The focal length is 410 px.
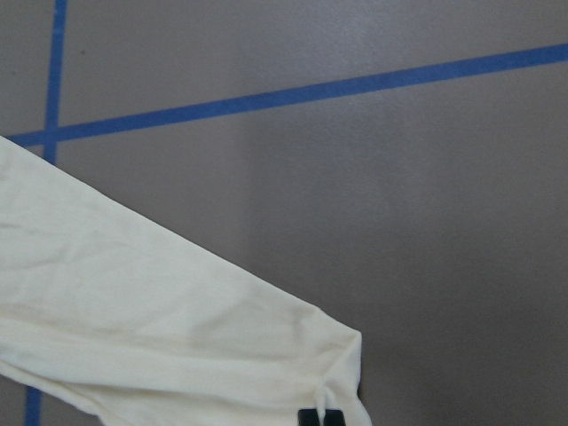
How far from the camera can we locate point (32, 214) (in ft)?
0.84

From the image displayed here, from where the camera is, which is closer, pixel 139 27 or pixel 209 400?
pixel 209 400

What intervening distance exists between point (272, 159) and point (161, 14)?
0.13 metres

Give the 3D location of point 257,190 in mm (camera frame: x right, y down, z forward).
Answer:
(-15, -12, 231)

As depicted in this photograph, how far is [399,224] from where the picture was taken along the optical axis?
213 millimetres

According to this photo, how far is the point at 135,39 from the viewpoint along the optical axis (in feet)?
0.89

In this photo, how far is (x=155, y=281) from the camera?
9.05 inches

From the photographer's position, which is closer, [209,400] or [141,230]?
[209,400]

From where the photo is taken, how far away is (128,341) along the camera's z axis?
0.737 ft

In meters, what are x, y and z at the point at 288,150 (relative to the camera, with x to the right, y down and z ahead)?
(0.002, -0.035, 0.233)

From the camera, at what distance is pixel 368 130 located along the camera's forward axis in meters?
0.23

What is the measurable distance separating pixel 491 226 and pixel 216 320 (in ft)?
0.49

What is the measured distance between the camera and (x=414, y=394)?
194 mm

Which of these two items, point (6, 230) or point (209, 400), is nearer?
point (209, 400)

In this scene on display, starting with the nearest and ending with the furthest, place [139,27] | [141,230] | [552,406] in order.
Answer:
[552,406]
[141,230]
[139,27]

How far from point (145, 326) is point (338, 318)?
10.6 centimetres

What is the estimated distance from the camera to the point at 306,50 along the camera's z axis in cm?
24.5

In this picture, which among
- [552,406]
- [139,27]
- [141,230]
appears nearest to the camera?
[552,406]

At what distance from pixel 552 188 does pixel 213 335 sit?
7.38 inches

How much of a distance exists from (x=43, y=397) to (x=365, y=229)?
7.89 inches

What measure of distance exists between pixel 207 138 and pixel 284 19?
8.9 cm

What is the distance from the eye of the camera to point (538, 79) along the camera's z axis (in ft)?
0.71

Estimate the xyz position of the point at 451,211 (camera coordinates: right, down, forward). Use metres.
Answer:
(0.085, 0.000, 0.210)
